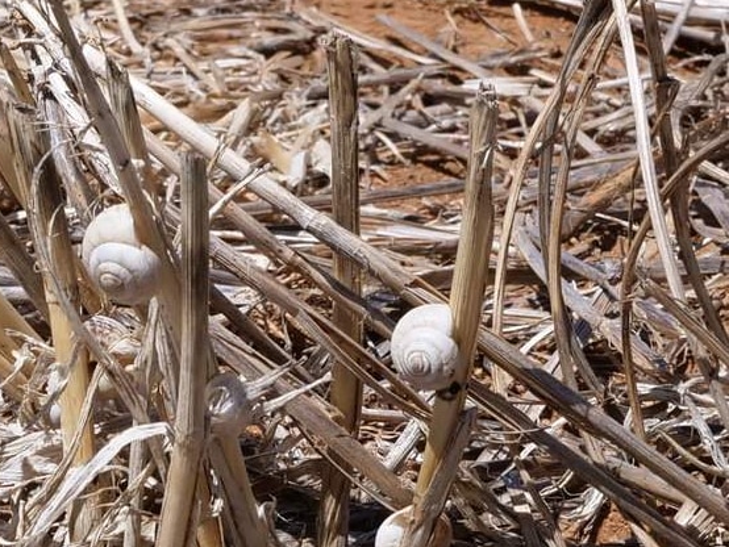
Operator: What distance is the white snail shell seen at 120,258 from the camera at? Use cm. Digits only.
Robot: 28.5
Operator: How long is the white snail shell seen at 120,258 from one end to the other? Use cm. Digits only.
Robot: 1.4
